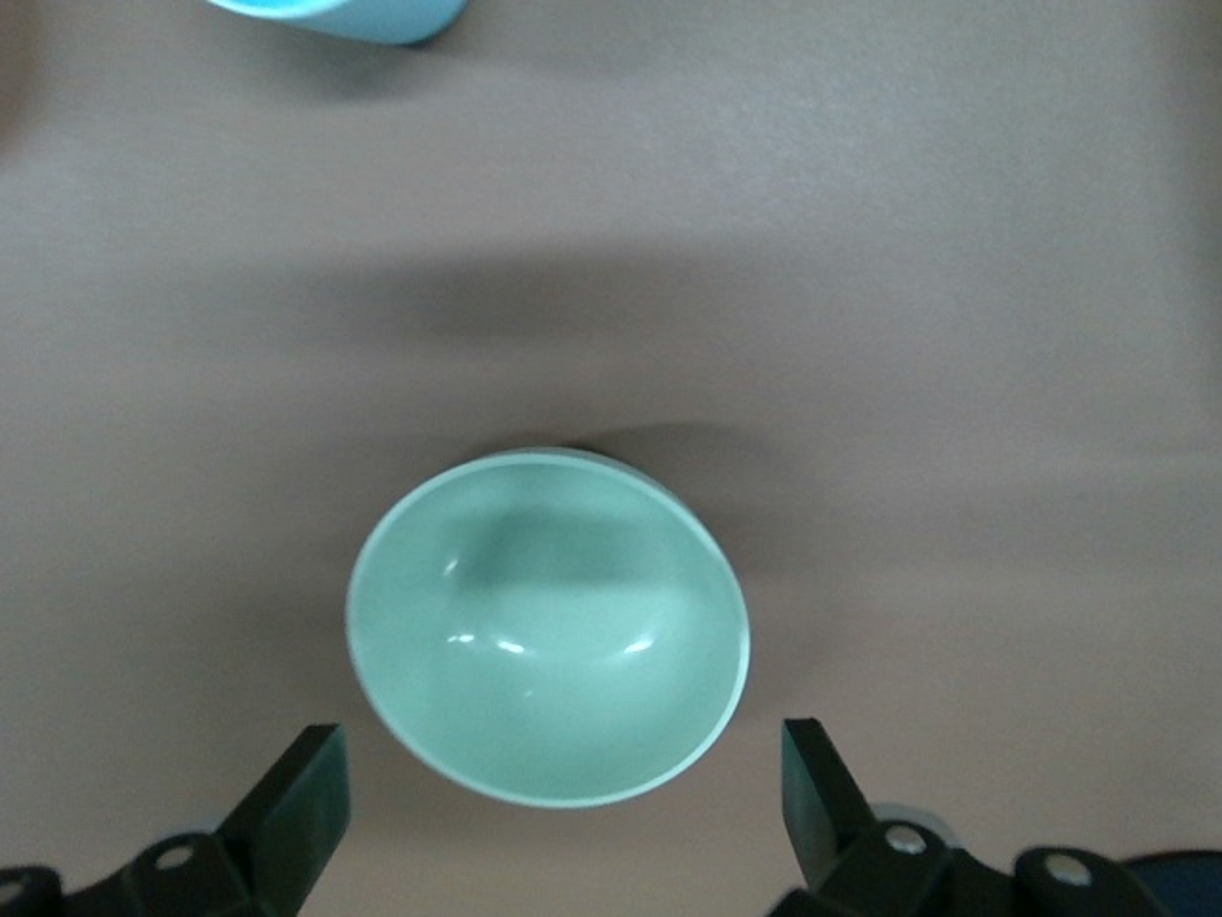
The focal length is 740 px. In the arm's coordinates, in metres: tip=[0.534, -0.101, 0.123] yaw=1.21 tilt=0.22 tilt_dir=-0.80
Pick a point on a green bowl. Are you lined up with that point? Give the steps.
Green bowl: pixel (548, 640)
Where the gripper would land: (613, 521)
Offset right in the picture ≈ -0.026 m
Offset up in the picture ≈ -0.053 m
Picture right, in the arm's axes = (cos(yaw), sin(yaw)) = (cos(1.21), sin(1.21)) = (0.353, 0.936)
Picture up, in the arm's axes = (-sin(yaw), cos(yaw)) = (-0.936, 0.353)
Move = offset right · picture right + offset up · picture up = -0.026 · (0.353, 0.936) + (-0.053) · (-0.936, 0.353) = (0.040, -0.043) m
Goal = tip + move = (0.534, -0.101) + (0.040, -0.043) = (0.574, -0.144) m
Distance to move = √(0.040² + (-0.043)²) = 0.059 m
Lined up (within 0.02 m)? 0.059 ≥ 0.02, so no
